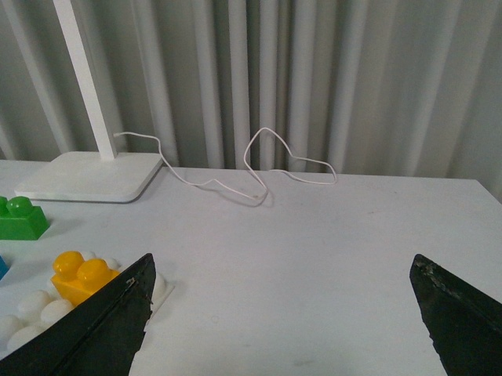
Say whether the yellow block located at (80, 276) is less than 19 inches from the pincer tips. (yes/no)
yes
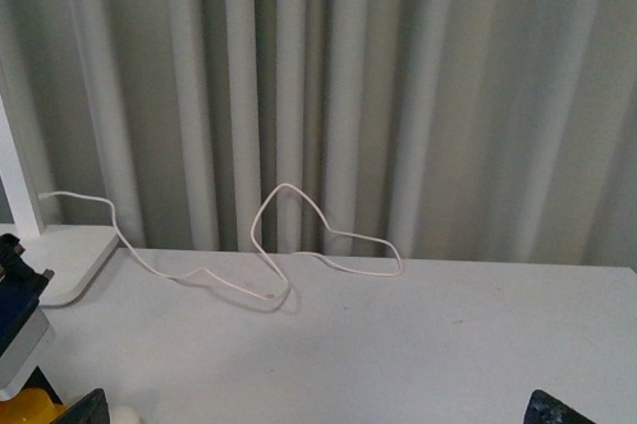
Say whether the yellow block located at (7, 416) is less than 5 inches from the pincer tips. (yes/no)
no
